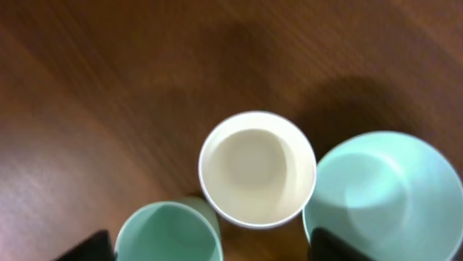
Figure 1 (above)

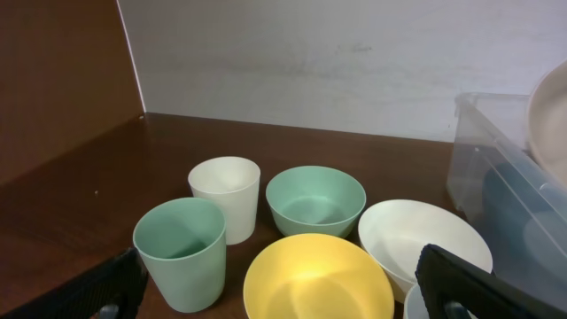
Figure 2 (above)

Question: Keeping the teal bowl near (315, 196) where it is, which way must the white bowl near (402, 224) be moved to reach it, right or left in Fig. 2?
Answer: left

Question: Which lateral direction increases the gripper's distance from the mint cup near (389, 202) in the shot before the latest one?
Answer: left

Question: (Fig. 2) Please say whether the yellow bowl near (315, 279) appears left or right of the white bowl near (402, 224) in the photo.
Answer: left

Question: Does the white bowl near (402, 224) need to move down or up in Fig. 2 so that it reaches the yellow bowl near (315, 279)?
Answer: down

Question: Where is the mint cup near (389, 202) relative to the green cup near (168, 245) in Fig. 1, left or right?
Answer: right

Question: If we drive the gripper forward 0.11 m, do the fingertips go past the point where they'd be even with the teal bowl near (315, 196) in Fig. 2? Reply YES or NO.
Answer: NO

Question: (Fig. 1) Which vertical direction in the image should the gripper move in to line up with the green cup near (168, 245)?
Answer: down

